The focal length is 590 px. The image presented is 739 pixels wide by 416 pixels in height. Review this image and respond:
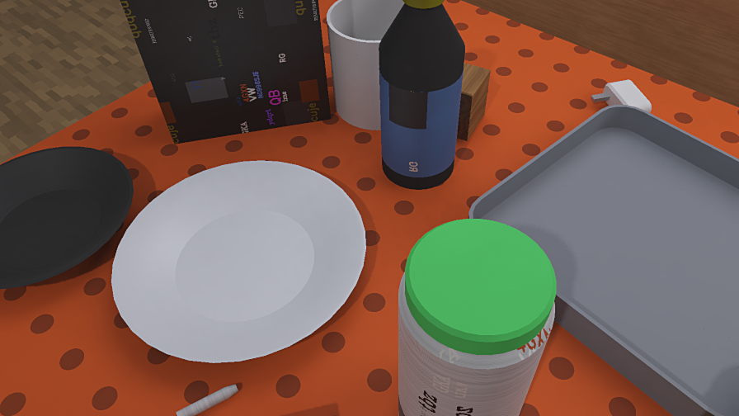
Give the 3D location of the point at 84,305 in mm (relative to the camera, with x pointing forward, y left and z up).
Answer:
(436, 212, -73)

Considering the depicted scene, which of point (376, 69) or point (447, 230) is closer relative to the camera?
point (447, 230)

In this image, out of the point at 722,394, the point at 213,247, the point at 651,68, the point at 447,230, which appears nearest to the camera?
the point at 447,230

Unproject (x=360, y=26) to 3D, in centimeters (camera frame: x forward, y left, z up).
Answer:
(56.7, 0.8, 17.6)

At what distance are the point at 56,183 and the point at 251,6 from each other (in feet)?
0.763

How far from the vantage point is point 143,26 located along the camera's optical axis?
46.3 cm

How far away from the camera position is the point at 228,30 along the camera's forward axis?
481mm

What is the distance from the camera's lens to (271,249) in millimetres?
460

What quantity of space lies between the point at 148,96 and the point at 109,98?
1611 millimetres

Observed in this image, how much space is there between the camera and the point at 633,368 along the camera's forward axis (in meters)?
0.372

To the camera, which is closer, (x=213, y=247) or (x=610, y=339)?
(x=610, y=339)

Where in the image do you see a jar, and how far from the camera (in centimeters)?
(473,319), 24.3 centimeters

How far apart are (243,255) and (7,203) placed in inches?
8.60

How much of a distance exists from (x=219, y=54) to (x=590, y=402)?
388 mm

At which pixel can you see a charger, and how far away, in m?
(623, 95), 0.548 m

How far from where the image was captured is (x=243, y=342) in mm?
395

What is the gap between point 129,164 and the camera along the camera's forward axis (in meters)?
0.537

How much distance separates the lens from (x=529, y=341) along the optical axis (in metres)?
0.249

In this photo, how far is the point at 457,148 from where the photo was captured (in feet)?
1.760

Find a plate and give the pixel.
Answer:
(58, 210)
